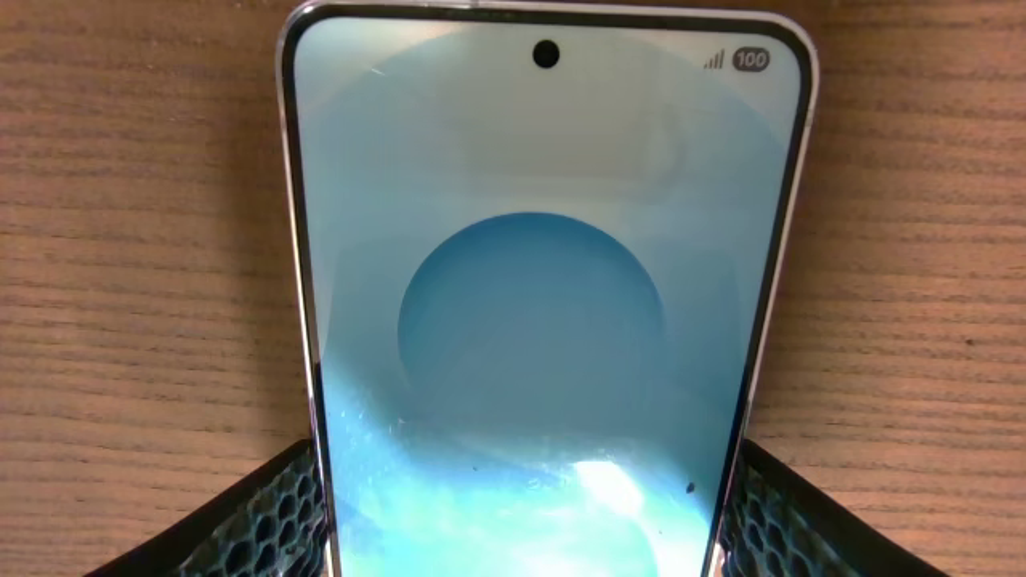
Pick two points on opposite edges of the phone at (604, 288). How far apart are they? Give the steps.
Actual size: about 6.9 cm
Endpoints: (300, 288), (773, 288)
Size in the image = 773 - 300 = 473 px
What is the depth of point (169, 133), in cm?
7.6
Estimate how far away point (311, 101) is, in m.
0.068
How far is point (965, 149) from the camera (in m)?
0.076
